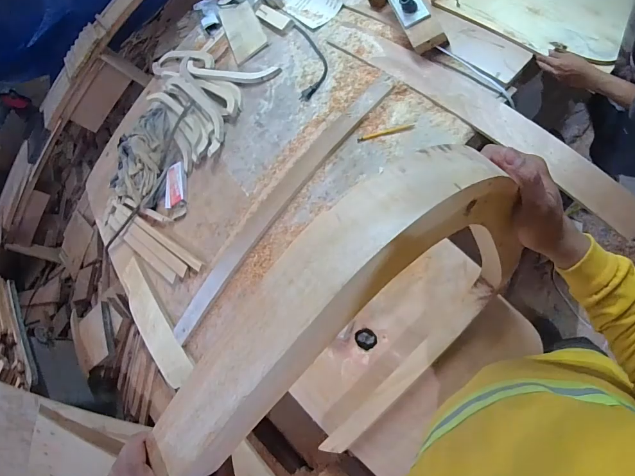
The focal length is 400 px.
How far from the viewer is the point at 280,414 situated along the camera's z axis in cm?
145.4

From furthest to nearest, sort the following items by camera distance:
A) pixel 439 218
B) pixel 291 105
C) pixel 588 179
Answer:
pixel 291 105 → pixel 588 179 → pixel 439 218

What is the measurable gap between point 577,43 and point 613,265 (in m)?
0.669

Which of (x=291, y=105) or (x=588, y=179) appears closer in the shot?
(x=588, y=179)

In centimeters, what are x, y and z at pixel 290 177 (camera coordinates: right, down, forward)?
(-6.8, -14.7, 95.7)

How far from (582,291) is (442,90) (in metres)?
0.625

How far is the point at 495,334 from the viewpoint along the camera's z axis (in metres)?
0.650

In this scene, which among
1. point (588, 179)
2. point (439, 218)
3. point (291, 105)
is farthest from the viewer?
point (291, 105)

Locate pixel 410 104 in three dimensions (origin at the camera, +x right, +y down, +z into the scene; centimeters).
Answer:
(19.8, -30.7, 84.6)

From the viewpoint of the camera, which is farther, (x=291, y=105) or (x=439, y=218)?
(x=291, y=105)

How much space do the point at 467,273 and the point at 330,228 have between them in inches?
22.10

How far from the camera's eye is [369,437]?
2.362ft

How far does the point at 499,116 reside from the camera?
74.2 cm

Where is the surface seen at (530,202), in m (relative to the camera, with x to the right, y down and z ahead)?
(0.170, -0.032, 0.287)

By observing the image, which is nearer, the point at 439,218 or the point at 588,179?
the point at 439,218

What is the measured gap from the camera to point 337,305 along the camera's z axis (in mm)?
213

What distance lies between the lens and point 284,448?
4.423 ft

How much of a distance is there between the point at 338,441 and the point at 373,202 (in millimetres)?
635

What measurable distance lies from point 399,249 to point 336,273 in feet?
0.125

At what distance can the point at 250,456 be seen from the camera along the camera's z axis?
2.623 feet

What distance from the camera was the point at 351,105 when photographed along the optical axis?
3.000 feet

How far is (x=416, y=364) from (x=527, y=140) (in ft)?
1.622

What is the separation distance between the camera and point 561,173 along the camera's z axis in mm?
648
